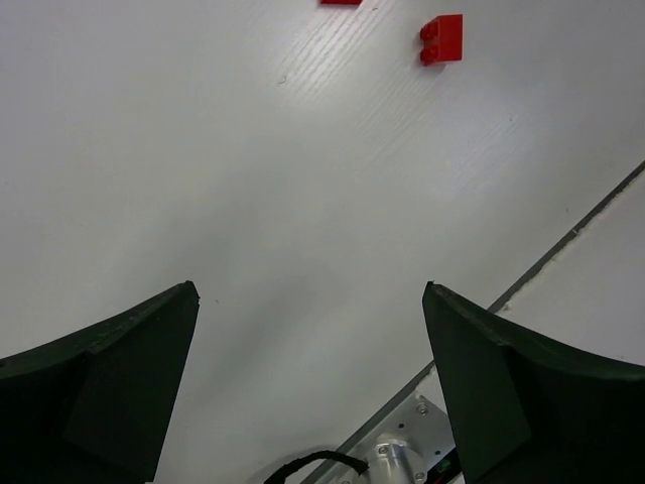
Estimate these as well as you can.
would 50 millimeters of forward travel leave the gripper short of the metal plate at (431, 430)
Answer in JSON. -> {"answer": false}
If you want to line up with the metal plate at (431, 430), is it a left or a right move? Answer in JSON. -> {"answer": "right"}
